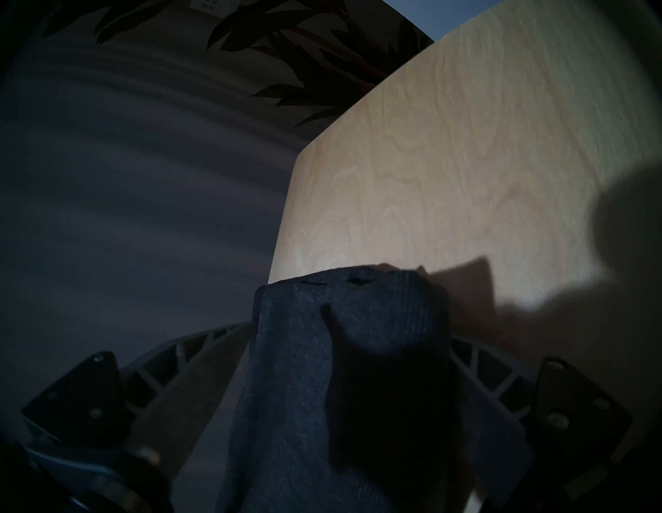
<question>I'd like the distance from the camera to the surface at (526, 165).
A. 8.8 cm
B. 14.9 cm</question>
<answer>A. 8.8 cm</answer>
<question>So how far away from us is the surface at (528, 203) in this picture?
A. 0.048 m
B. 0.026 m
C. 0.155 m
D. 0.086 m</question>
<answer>D. 0.086 m</answer>
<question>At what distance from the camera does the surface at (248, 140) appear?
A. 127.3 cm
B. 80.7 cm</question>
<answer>B. 80.7 cm</answer>
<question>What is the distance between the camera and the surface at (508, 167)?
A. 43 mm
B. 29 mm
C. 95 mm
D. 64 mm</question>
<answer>C. 95 mm</answer>
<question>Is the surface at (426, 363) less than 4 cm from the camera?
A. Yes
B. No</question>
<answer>B. No</answer>
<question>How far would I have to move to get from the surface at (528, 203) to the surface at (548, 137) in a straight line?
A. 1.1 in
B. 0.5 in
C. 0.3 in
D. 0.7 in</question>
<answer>A. 1.1 in</answer>
